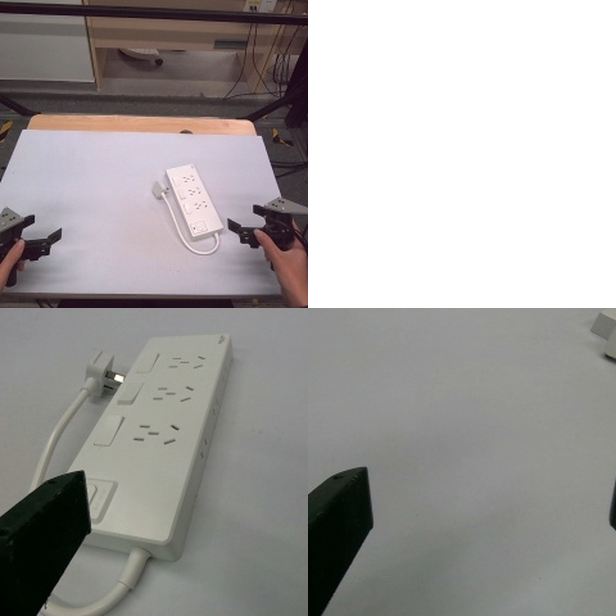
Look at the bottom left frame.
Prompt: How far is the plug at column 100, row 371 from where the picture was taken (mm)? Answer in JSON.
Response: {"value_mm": 253}

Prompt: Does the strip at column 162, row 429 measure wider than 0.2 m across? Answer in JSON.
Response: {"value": false}

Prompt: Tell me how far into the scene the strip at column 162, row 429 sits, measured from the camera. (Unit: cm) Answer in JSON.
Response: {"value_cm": 19.9}

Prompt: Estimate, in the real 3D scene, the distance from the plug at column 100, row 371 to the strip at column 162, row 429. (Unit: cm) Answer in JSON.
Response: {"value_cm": 10.1}

